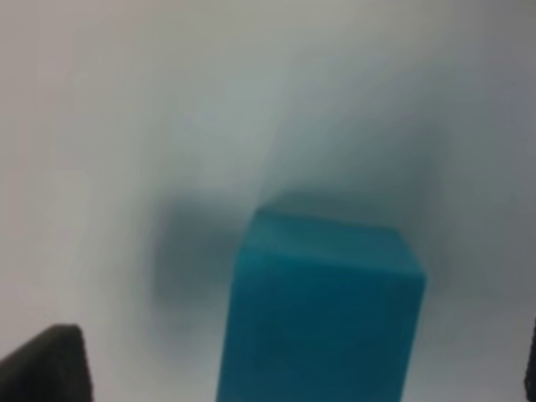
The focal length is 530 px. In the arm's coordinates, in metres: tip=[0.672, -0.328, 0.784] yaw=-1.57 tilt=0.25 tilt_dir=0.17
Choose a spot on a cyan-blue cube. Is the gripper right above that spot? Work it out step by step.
Cyan-blue cube: pixel (319, 320)
Where the gripper would land: (302, 352)
Gap right in the picture ≈ 0.004 m
Gap up in the picture ≈ 0.009 m
Picture right, in the arm's axes = (cos(yaw), sin(yaw)) = (cos(-1.57), sin(-1.57)) = (0.001, -1.000)
Picture up, in the arm's axes = (-sin(yaw), cos(yaw)) = (1.000, 0.001)
Move = gap right × picture right + gap up × picture up = 0.004 × (0.001, -1.000) + 0.009 × (1.000, 0.001) = (0.009, -0.004) m
New position = tip + move = (0.672, -0.328) + (0.009, -0.004) = (0.681, -0.332) m
Length of the move = √(0.009² + (-0.004)²) = 0.010 m
Lined up (within 0.02 m)? 0.010 < 0.02, so yes
